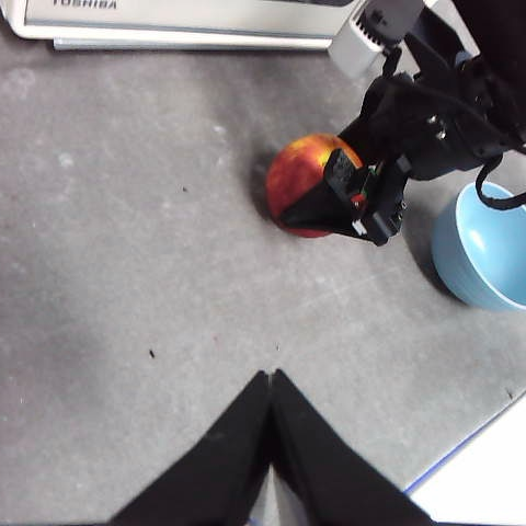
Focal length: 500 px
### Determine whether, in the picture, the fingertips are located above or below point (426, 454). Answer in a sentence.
In the picture, the fingertips are above point (426, 454).

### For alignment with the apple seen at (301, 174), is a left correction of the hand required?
no

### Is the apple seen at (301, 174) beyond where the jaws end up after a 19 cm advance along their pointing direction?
yes

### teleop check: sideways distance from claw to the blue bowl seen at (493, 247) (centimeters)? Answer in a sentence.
The side-to-side move that centers the gripper on the blue bowl seen at (493, 247) is 21.9 cm right.

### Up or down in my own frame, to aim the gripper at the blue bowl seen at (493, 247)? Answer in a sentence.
In the gripper's own frame, the vertical direction toward the blue bowl seen at (493, 247) is down.

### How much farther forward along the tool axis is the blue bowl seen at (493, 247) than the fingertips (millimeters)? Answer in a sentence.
The axial distance from the jaws to the blue bowl seen at (493, 247) is 364 mm.

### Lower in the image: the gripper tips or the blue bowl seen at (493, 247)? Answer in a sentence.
In the image, the gripper tips appear lower than the blue bowl seen at (493, 247).

